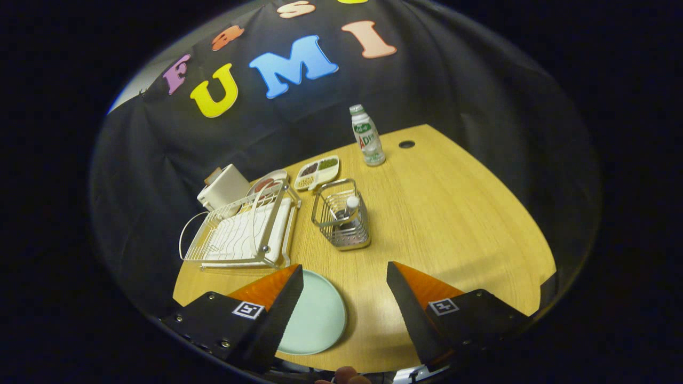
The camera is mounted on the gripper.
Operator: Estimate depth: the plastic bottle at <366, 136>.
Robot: 0.431 m
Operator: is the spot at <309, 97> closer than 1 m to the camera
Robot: Yes
